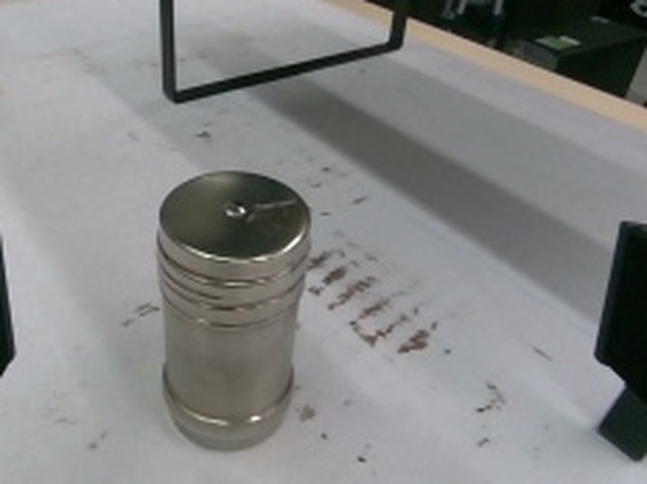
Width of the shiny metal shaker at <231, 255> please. Around 35 mm.
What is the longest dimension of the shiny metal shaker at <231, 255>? Around 85 mm.
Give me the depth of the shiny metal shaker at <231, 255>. Around 146 mm.
